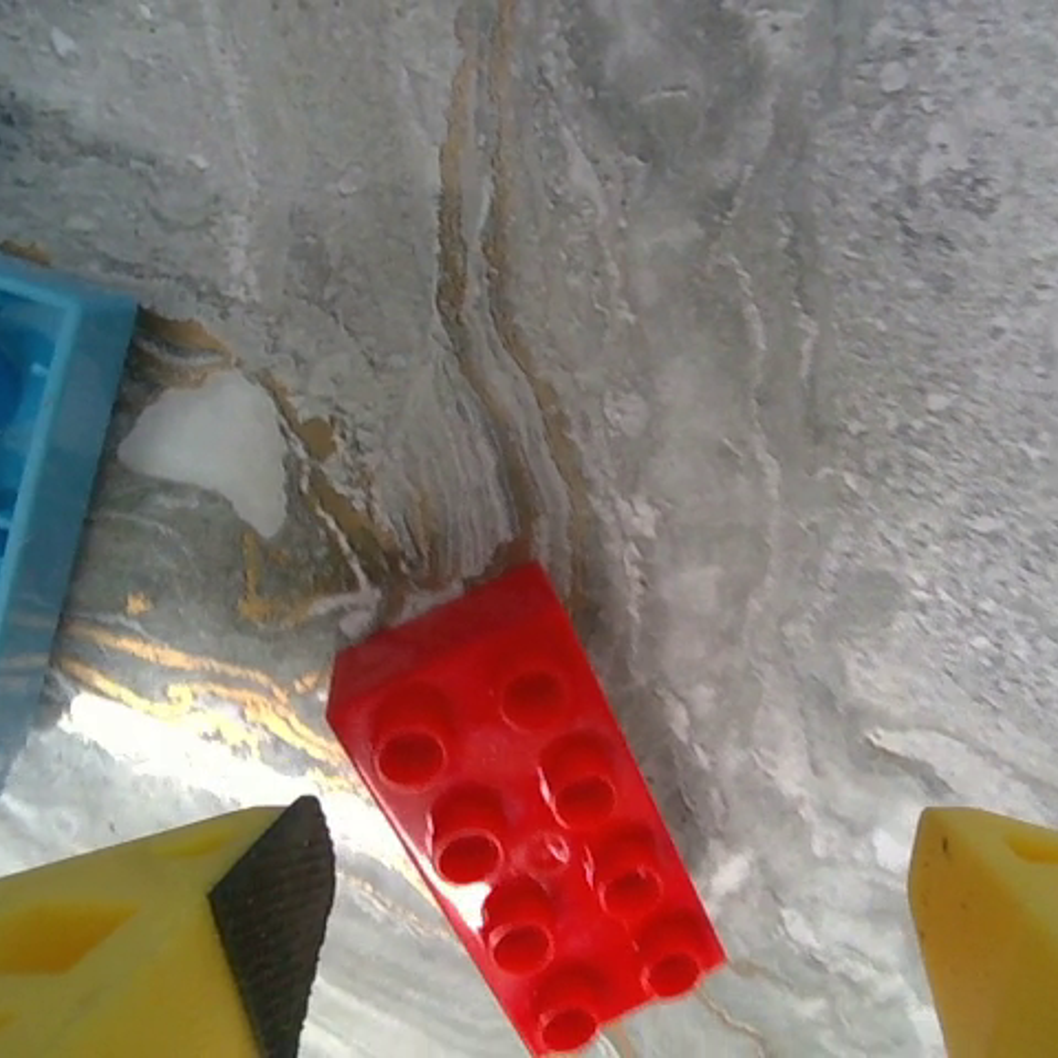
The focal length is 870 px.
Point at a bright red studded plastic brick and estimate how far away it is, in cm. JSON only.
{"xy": [474, 726], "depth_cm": 10.6}
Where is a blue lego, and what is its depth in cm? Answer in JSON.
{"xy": [5, 351], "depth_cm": 9.0}
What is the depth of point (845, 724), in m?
0.14
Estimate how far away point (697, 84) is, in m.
0.11
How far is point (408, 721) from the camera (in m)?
0.10
